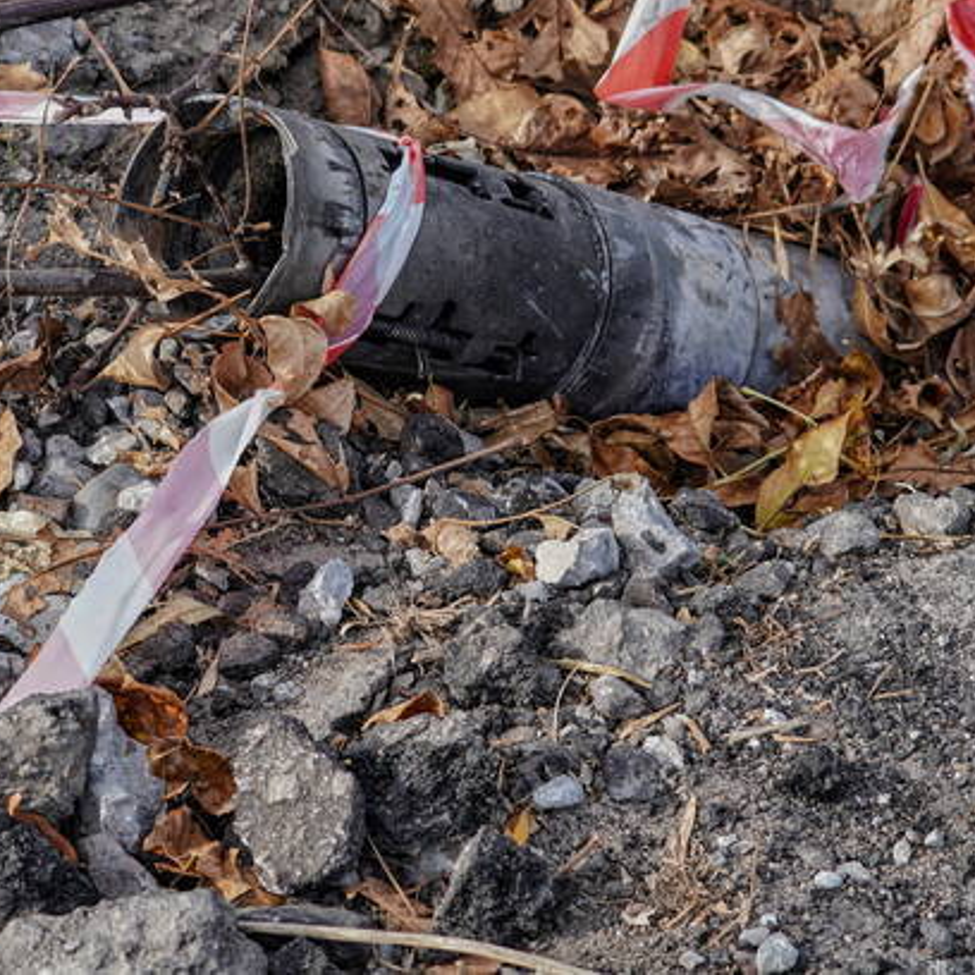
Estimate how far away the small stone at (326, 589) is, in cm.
241.8
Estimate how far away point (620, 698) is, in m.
2.232
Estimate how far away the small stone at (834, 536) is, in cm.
259.4
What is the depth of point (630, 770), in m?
2.113
